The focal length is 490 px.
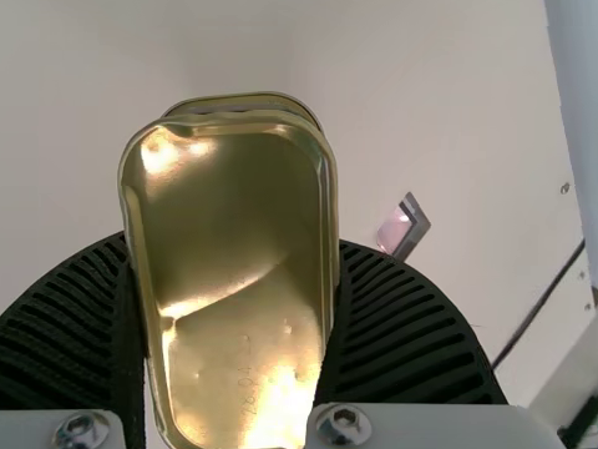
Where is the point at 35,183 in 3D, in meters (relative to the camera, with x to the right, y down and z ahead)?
(-0.127, -0.020, 0.228)

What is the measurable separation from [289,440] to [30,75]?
0.188m

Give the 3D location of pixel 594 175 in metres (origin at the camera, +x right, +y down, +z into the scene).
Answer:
(0.406, -0.067, 0.682)

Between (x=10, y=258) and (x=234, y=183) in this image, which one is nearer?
(x=234, y=183)

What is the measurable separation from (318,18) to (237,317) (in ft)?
0.758

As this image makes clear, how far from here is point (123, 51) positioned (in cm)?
23.1

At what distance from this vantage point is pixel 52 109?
22.0 cm

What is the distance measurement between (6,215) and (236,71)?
0.140 meters

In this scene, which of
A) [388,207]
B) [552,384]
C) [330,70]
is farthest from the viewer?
[552,384]

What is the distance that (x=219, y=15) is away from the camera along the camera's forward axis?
0.254 m

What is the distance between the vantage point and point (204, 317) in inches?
4.53

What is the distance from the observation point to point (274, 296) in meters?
0.115

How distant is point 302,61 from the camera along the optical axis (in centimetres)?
29.8

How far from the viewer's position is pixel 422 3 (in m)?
0.342

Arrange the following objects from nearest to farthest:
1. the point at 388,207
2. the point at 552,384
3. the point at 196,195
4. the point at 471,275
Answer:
the point at 196,195 < the point at 388,207 < the point at 471,275 < the point at 552,384

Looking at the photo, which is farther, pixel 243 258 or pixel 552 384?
pixel 552 384

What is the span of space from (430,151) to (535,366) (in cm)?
58.4

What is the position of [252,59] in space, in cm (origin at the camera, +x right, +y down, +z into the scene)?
(-2.7, -9.3, 27.6)

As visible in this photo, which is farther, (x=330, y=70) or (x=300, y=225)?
(x=330, y=70)

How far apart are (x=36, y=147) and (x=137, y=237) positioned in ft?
0.488

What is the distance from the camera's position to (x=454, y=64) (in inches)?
15.32

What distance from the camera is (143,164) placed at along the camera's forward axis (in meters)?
0.104

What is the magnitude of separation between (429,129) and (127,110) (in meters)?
0.250
